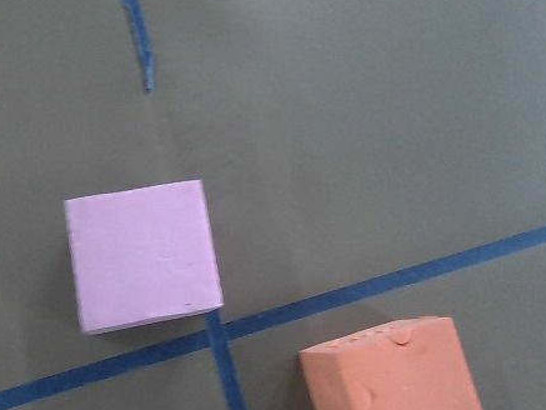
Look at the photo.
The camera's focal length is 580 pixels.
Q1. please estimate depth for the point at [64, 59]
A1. 29.3cm

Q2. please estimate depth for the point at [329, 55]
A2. 33.1cm

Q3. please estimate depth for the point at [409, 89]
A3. 34.1cm

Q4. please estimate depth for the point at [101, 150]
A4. 28.6cm

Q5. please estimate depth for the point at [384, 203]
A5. 31.9cm

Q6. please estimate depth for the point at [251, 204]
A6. 29.9cm

